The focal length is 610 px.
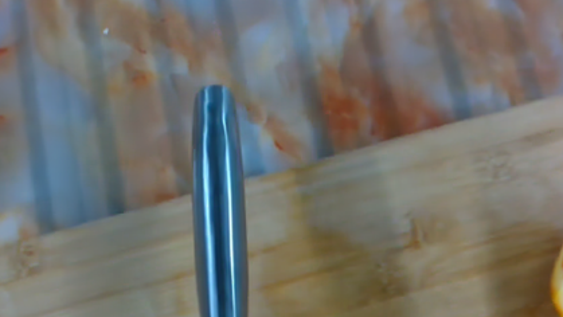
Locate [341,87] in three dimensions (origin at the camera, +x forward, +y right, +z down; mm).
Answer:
(353, 34, -40)

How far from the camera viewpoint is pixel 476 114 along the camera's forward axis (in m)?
0.352

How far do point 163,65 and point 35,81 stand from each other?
0.247 feet

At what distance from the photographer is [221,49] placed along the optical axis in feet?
1.169

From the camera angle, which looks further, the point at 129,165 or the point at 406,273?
the point at 129,165

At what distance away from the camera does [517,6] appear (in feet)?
1.209

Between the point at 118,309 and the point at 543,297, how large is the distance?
0.212m

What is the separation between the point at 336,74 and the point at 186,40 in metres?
0.090

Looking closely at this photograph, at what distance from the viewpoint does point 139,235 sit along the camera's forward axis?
311 millimetres

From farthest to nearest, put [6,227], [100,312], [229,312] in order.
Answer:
[6,227]
[100,312]
[229,312]

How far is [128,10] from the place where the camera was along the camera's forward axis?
360 mm

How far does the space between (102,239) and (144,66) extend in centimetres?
10.6

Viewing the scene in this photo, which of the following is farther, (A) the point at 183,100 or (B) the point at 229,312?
(A) the point at 183,100

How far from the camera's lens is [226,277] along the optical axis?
147mm

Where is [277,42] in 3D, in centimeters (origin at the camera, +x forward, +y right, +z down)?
(35.8, -0.3, -6.8)

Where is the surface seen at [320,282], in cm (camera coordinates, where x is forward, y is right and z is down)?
(30.8, 2.0, 6.3)

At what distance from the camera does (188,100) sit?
34.8cm

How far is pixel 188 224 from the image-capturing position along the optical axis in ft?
1.029

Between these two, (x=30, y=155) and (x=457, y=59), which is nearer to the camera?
(x=30, y=155)

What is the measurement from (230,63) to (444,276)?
0.542ft

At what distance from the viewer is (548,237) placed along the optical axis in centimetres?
31.8

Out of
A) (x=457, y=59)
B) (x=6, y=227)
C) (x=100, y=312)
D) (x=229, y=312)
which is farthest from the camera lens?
(x=457, y=59)

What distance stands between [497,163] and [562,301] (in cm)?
7.7
